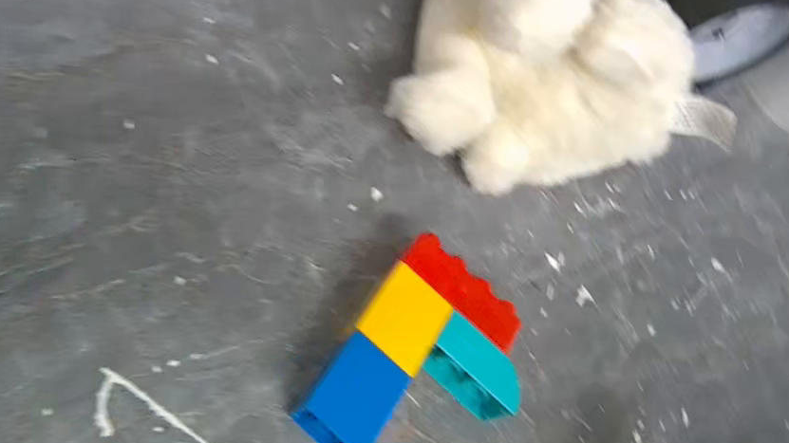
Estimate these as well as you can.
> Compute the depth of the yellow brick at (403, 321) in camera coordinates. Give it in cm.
About 29.0 centimeters.
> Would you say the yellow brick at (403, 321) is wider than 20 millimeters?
Yes.
